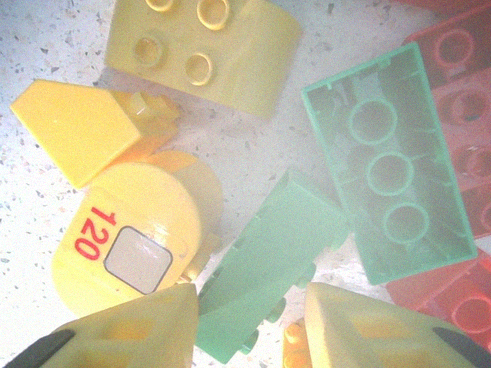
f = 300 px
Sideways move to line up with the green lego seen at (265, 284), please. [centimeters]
0.4 right
